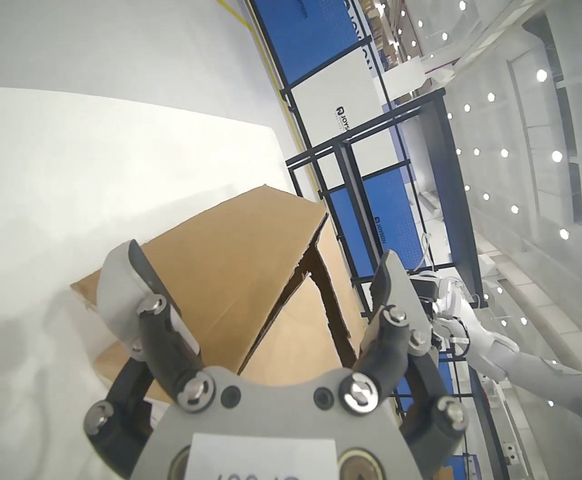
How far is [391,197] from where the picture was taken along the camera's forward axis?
2.728m

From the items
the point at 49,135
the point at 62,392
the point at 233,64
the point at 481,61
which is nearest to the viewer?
the point at 62,392

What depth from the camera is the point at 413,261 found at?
291.2 centimetres

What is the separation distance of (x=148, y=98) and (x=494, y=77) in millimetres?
5456

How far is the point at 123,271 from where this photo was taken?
0.085 m

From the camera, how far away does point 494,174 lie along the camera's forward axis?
13.708 feet

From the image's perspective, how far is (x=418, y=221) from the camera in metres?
2.795

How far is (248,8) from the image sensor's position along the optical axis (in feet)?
8.166

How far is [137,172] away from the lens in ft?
0.830

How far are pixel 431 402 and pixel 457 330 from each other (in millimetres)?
511

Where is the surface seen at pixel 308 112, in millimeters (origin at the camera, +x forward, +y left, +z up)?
(2680, -382, 1648)

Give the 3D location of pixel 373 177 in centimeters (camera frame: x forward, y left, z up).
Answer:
(273.4, -120.7, 84.7)

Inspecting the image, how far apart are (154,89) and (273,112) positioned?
1.570 metres

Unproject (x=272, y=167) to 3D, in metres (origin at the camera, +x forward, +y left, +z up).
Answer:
(0.604, 0.015, 0.213)

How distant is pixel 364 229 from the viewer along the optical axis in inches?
34.47

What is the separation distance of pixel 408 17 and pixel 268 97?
164.04 inches

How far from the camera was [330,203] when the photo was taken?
10.031 ft

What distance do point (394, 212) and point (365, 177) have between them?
596 mm

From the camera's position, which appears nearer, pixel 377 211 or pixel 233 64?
pixel 233 64

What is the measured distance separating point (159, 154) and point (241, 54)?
251.4 cm

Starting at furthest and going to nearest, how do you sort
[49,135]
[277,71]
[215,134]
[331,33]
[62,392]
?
[277,71], [331,33], [215,134], [49,135], [62,392]

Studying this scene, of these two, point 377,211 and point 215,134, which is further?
point 377,211

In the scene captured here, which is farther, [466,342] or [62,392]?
[466,342]
